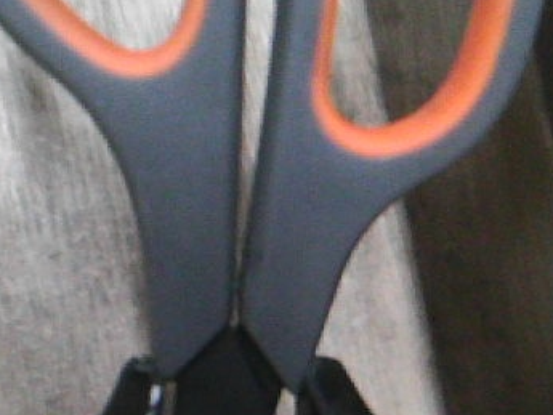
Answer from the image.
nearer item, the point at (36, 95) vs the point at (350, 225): point at (350, 225)
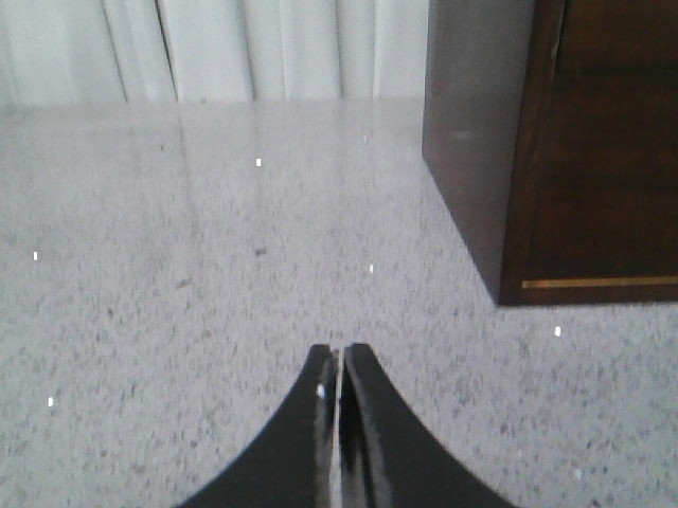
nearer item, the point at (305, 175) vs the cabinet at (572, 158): cabinet at (572, 158)
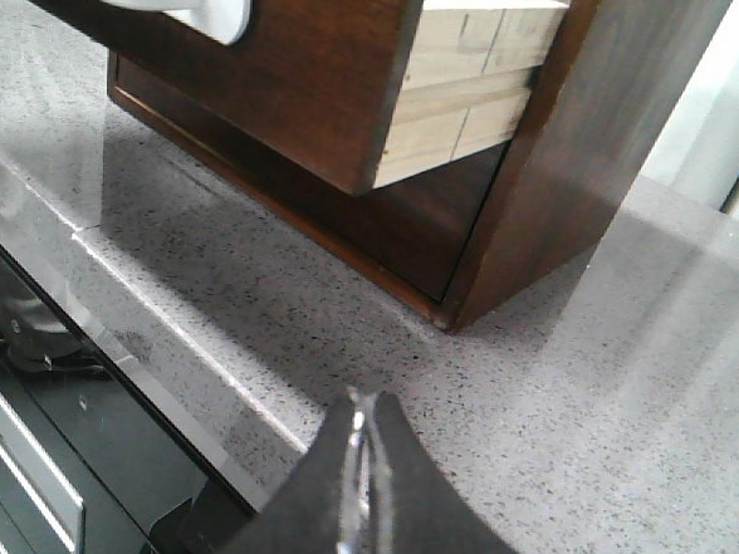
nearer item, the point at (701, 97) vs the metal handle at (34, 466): metal handle at (34, 466)
